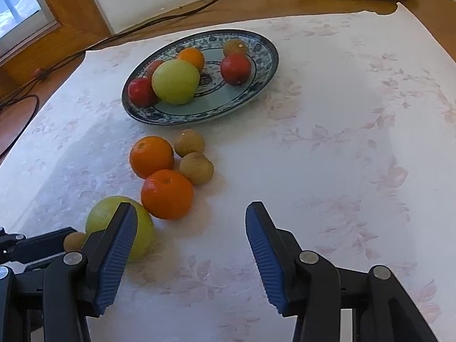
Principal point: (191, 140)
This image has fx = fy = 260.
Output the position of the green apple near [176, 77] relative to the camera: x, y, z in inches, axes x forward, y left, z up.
(9.3, 0.6, 2.3)

